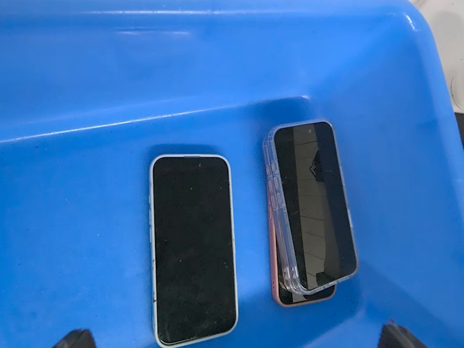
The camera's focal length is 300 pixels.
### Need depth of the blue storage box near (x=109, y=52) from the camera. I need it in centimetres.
17.5

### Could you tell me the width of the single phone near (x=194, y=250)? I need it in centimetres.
7.5

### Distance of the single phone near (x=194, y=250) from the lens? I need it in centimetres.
26.8

